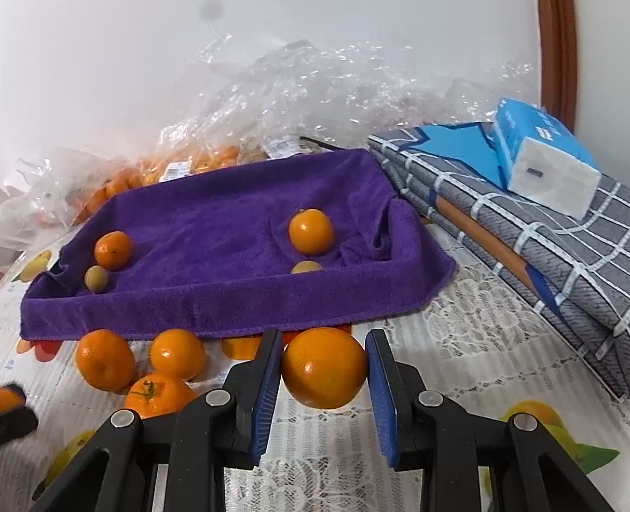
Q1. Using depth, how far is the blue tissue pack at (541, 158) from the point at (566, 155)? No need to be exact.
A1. 1 inch

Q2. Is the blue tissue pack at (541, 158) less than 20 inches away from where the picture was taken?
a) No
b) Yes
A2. b

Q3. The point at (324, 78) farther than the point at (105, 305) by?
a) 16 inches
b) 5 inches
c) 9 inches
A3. c

